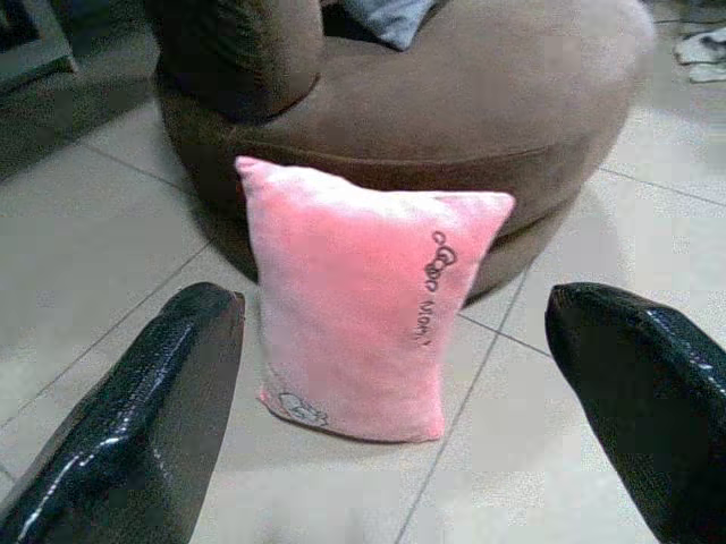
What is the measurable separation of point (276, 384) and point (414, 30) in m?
0.49

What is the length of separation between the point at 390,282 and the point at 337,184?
11.5 cm

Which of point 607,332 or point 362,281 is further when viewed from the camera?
point 362,281

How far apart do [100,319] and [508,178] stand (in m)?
0.70

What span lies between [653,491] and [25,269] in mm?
1042

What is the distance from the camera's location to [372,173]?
525 millimetres

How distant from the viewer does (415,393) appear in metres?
0.56

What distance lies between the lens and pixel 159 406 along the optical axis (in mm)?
62

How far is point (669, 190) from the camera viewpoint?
101.8 centimetres

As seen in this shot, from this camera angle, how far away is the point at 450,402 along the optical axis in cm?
68.1

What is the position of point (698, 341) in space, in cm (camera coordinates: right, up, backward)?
(5.0, -1.1, -6.7)

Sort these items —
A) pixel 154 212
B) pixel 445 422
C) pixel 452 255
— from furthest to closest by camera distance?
pixel 154 212 > pixel 445 422 > pixel 452 255

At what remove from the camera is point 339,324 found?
49.3 centimetres

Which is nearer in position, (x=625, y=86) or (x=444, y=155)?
(x=444, y=155)

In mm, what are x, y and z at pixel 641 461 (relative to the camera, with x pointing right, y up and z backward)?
(45, -32, -74)

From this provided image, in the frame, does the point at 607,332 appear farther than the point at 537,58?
No

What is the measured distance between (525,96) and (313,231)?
0.992 ft

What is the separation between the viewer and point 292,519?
57.8 cm

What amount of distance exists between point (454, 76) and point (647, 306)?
0.53 m

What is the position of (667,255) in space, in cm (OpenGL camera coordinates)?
(59.2, 2.2, -88.6)

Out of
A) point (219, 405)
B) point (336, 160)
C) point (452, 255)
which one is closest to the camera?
point (219, 405)

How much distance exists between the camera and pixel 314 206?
45.6 cm

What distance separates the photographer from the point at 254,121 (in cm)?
55.5
